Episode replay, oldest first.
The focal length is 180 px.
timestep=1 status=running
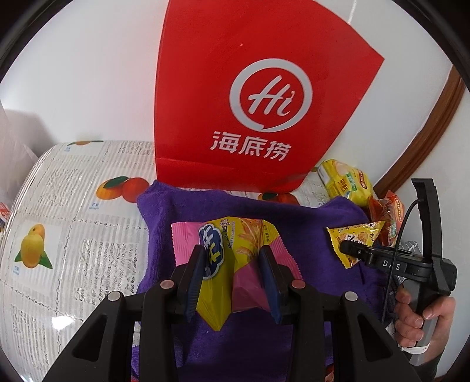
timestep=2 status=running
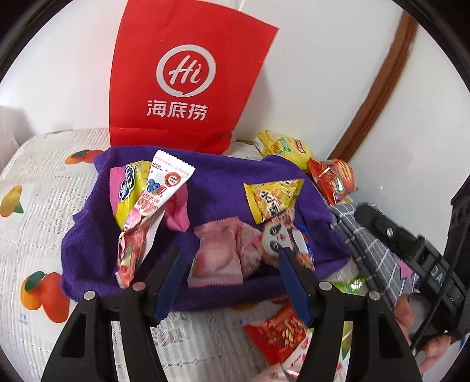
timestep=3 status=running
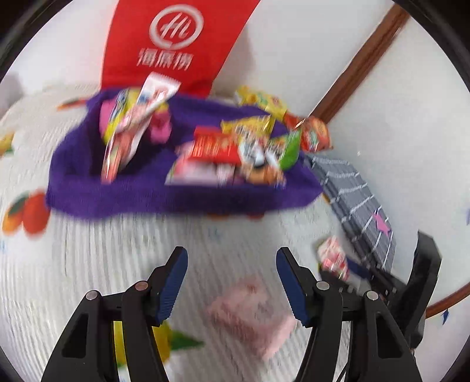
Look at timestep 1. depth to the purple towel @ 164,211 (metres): 0.179
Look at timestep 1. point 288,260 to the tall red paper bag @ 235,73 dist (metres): 0.162
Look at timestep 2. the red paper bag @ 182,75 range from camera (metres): 0.201
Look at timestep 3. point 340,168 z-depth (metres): 0.397
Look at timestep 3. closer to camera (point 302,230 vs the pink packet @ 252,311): pink packet @ 252,311
